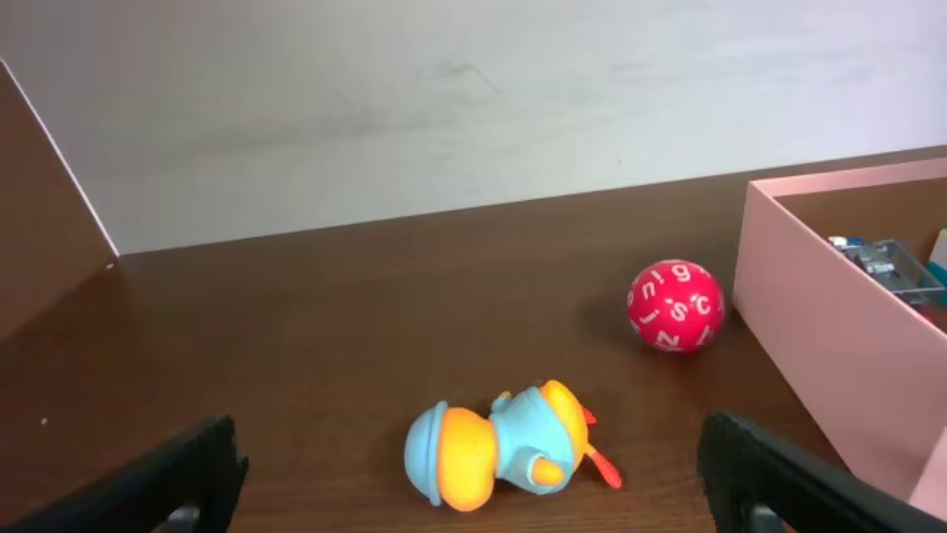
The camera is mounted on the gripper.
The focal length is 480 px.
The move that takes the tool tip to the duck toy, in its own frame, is 0.026 m to the right, 0.120 m down and 0.112 m forward.
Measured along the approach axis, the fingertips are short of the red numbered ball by 0.208 m.
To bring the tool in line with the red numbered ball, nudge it right.
